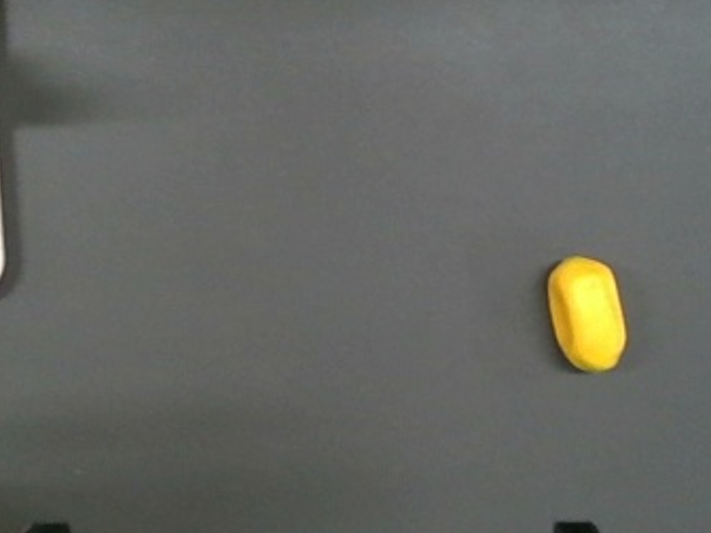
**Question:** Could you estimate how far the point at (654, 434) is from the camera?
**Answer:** Approximately 60.6 centimetres.

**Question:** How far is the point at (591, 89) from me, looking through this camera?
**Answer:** About 57.4 centimetres.

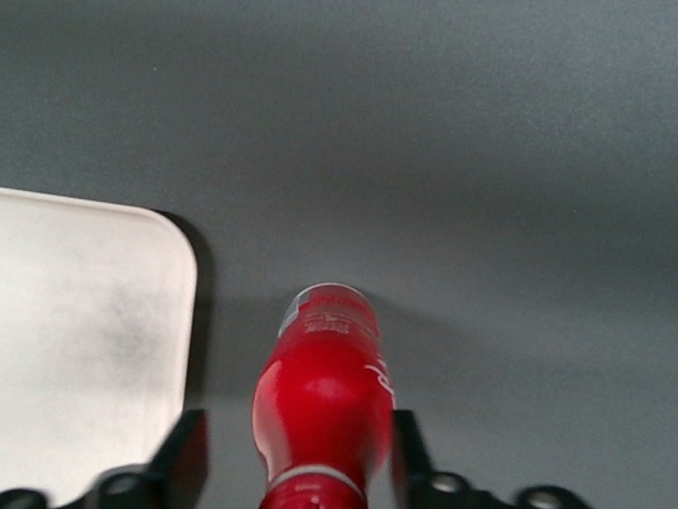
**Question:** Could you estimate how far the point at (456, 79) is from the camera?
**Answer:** Approximately 27.4 centimetres.

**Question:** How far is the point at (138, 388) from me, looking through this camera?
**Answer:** About 29.4 centimetres.

